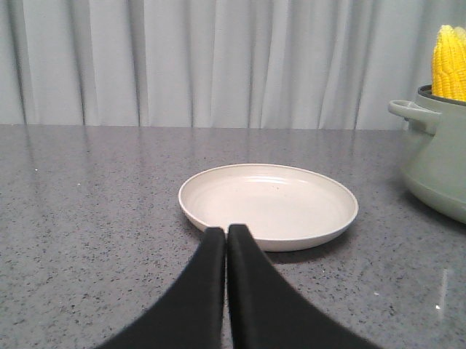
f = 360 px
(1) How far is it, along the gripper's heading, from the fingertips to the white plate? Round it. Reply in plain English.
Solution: Along the gripper's pointing direction, the white plate lies ahead of the fingertips by 26 centimetres.
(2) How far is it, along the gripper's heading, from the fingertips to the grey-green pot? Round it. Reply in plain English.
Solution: Along the gripper's pointing direction, the grey-green pot lies ahead of the fingertips by 26 centimetres.
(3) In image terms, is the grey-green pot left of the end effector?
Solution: No.
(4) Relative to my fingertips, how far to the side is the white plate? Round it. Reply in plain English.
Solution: To line the gripper up with the white plate, it needs to move 8 centimetres to the right.
